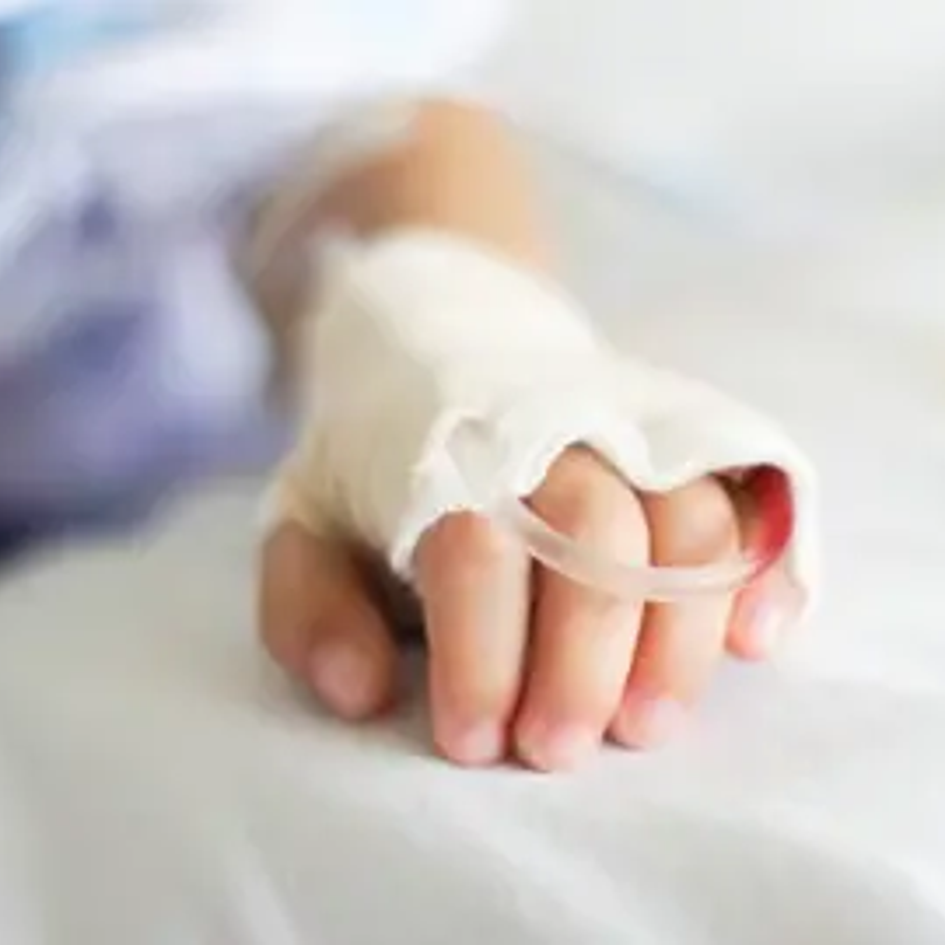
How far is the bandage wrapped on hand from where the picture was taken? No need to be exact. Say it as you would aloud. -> sixty-eight centimetres
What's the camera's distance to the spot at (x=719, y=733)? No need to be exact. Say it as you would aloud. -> sixty-five centimetres
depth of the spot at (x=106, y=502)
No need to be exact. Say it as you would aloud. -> eighty-eight centimetres
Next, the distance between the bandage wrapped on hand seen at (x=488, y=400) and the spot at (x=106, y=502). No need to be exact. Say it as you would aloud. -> twenty-two centimetres
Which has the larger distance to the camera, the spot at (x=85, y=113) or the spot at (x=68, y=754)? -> the spot at (x=85, y=113)
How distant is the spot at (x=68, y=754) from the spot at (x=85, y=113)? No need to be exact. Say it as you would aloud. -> twenty-two centimetres
